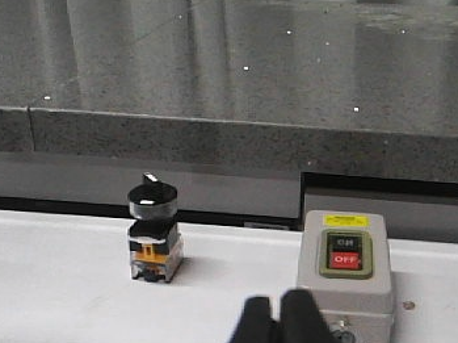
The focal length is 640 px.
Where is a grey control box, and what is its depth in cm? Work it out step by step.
Position in the image: (345, 259)
Endpoints: (298, 280), (391, 287)
Size in the image = √((391 - 298)² + (287 - 280)²) = 93 px
Actual size ≈ 5.5 cm
Depth = focal length · actual size / size in the image = 640 · 5.5 / 93 = 37.8 cm
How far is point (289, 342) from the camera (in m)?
0.09
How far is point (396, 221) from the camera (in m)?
0.53
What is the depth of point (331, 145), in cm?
49.5
